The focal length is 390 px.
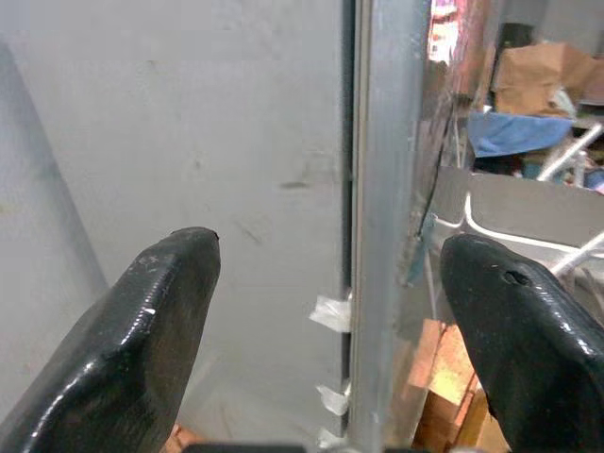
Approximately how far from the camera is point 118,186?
16.69 inches

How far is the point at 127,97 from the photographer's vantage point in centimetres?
34.0

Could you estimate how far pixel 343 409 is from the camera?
0.408 metres

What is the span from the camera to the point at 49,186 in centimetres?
51.5

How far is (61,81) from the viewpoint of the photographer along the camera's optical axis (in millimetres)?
381

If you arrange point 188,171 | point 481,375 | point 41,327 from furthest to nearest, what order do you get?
point 41,327 → point 188,171 → point 481,375

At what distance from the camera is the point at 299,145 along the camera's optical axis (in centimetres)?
26.8

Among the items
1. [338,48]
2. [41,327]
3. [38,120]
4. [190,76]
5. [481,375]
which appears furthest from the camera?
[41,327]

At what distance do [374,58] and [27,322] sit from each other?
24.74 inches

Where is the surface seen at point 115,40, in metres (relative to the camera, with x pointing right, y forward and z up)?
(-0.155, 0.313, 0.154)

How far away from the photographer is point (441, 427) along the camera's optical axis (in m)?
0.851

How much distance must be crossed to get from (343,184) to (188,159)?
15.3cm

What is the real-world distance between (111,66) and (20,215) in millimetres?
325

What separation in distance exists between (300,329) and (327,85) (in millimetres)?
236

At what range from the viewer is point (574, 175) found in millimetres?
1151

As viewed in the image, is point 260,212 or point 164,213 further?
point 164,213

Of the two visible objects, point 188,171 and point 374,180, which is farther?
point 188,171

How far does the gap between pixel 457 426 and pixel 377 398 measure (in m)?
0.568

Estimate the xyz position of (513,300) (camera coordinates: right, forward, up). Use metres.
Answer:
(0.039, 0.071, -0.014)

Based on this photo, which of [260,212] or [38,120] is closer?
[260,212]

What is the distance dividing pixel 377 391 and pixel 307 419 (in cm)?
13.3

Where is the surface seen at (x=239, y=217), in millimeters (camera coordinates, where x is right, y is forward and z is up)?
(-58, 343, 8)

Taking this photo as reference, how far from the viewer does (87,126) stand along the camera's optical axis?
39.8 centimetres
